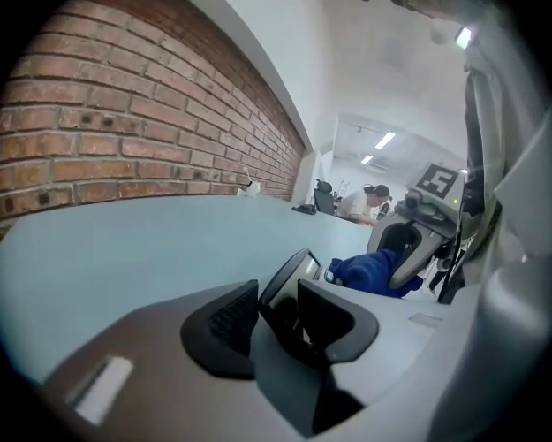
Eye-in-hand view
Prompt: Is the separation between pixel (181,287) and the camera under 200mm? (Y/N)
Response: Y

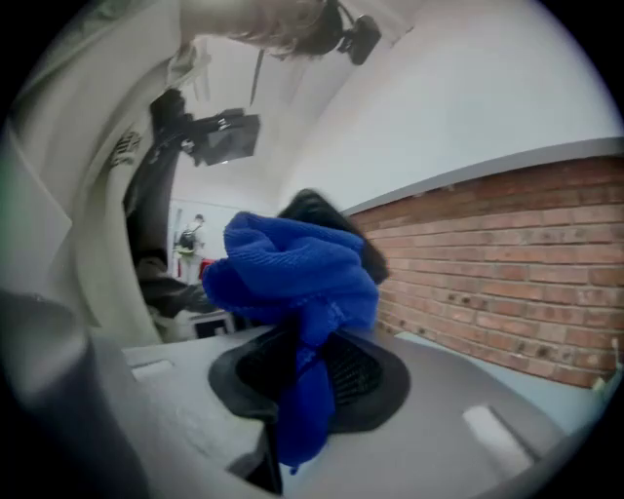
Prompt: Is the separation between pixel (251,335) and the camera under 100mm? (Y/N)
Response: Y

